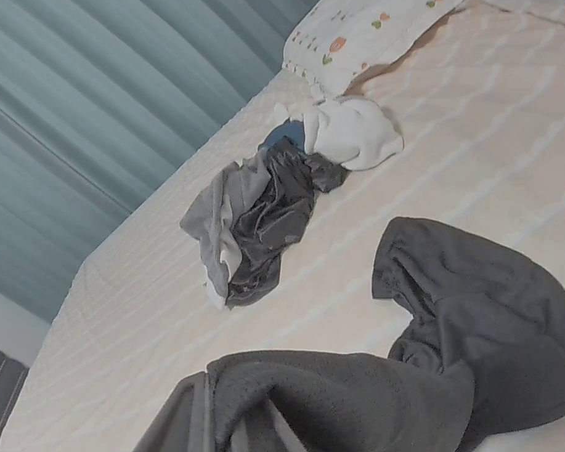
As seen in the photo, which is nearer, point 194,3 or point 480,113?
point 480,113

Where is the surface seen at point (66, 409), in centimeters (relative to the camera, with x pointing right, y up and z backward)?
(-55.3, -51.2, -66.6)

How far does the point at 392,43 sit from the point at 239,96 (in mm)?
1112

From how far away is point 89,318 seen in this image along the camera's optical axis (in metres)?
0.978

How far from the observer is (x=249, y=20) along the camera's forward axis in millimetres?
1379

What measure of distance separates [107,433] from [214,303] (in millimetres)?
360

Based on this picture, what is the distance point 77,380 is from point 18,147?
155.2 cm

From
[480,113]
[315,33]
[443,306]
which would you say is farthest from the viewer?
[315,33]

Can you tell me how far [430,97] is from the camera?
0.518 m

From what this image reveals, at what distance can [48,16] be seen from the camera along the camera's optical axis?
111.7 centimetres

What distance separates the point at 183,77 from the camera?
1.476 metres

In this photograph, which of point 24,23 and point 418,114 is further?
point 24,23

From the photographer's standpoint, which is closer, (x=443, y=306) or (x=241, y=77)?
(x=443, y=306)

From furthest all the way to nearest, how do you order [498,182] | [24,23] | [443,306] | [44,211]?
[44,211], [24,23], [498,182], [443,306]

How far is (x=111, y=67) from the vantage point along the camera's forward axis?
1358 millimetres

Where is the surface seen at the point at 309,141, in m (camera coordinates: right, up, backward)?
(0.047, 0.137, -0.524)

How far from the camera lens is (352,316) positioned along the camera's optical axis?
38.3 cm

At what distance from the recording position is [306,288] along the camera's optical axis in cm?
46.0

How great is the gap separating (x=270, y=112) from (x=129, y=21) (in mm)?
958

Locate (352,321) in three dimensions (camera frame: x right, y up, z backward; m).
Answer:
(0.086, -0.113, -0.379)

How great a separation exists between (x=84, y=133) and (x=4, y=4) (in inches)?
33.54

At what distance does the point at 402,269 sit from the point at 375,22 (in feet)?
1.868

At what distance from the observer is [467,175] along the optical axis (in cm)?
38.7
